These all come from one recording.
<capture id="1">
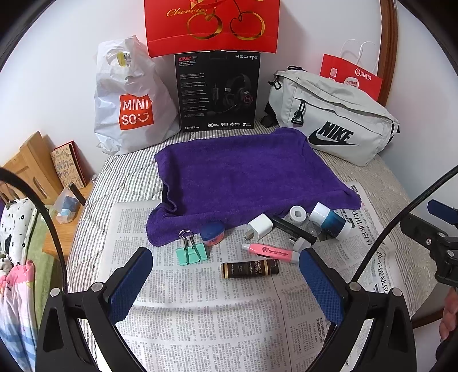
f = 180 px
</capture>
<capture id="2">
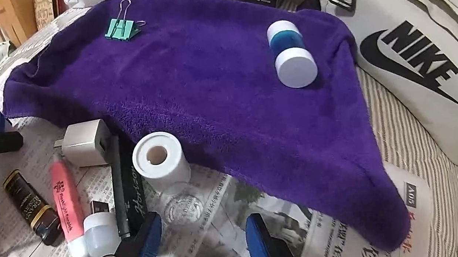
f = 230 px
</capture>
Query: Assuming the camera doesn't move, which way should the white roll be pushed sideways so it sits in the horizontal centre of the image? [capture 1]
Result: Left.
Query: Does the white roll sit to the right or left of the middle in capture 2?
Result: Left.
